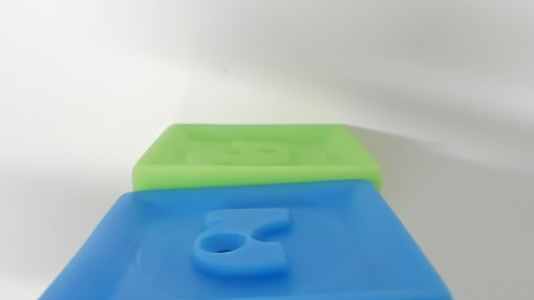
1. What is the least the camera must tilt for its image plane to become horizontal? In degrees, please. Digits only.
12
